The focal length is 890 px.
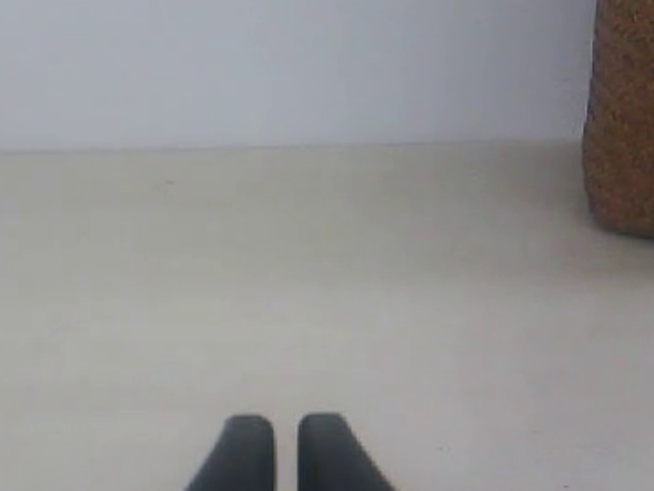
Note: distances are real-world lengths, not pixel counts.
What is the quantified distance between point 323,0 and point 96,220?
218mm

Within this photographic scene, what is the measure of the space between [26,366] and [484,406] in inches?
9.19

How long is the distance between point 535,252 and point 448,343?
0.116 meters

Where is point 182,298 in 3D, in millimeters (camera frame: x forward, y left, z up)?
(512, 84, -30)

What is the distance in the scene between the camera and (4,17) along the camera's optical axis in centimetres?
63.3

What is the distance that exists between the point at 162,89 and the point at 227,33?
67mm

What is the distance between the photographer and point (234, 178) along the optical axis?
65.2 cm

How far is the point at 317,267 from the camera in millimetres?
544

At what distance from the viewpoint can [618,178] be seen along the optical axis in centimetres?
52.4

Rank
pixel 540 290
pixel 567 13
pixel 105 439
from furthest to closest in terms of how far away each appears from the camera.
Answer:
pixel 567 13 → pixel 540 290 → pixel 105 439

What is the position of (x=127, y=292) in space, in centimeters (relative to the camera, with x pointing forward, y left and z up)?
(51.7, 11.7, -2.8)

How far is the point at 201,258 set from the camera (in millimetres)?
552

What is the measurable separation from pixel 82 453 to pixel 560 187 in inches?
15.18

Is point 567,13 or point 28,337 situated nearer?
point 28,337

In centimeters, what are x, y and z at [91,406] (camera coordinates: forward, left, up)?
(42.9, 11.5, -7.9)

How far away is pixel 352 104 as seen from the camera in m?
0.672

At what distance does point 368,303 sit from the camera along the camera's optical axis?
0.510 m

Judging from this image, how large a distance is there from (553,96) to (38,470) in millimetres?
457

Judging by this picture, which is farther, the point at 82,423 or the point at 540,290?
the point at 540,290

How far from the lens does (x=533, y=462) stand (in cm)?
40.0

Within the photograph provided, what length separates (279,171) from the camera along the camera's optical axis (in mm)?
661

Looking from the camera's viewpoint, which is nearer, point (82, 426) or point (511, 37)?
point (82, 426)

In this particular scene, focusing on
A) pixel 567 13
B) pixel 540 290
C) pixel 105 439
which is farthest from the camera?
pixel 567 13
